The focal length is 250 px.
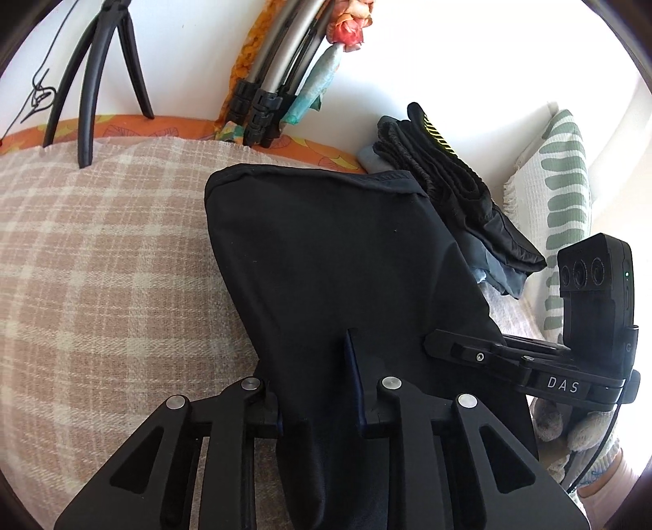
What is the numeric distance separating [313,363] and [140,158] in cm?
21.9

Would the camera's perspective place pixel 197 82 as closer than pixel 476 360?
No

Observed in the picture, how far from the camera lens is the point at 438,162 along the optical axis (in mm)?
226

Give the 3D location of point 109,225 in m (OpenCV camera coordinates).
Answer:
(-0.145, -0.031, 0.124)

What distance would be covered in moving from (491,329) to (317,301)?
0.412 feet

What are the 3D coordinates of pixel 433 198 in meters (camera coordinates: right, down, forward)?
(0.109, -0.070, 0.218)

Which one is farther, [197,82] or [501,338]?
[197,82]

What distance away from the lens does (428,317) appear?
0.490 feet

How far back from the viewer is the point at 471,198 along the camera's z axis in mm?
190

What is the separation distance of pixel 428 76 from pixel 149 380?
459mm

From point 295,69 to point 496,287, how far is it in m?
0.346

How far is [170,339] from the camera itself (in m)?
0.110

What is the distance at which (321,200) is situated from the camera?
0.136 m

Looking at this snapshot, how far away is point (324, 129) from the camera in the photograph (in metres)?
0.329

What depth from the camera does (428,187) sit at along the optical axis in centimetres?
22.1

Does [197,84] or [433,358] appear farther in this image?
[197,84]

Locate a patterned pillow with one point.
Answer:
(558, 191)

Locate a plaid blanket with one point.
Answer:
[102, 252]

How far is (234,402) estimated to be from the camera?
67 mm
